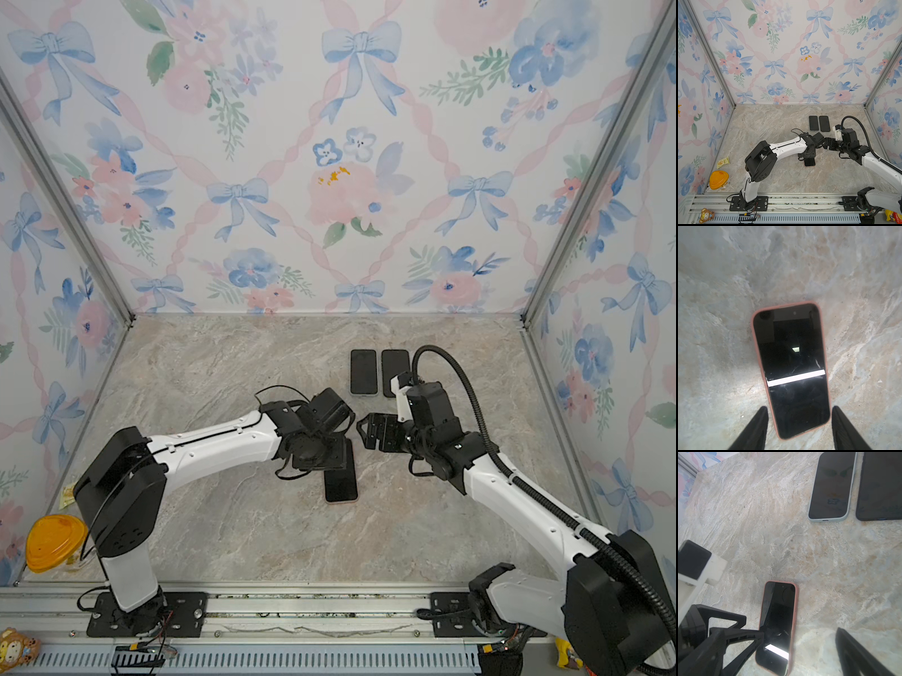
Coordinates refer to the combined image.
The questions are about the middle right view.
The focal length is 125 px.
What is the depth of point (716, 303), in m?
0.118
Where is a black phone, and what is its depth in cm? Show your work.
Position in the image: (792, 365)
Opposite edges: (783, 306), (806, 431)
Size in pixels = sqrt((806 - 783)^2 + (431 - 306)^2) = 127 px
True size ≈ 14.9 cm
Depth = focal length * true size / size in pixels = 125 * 14.9 / 127 = 14.7 cm
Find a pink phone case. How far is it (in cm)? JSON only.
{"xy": [757, 350], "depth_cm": 12.7}
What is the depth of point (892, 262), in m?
0.164
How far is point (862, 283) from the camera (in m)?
0.157
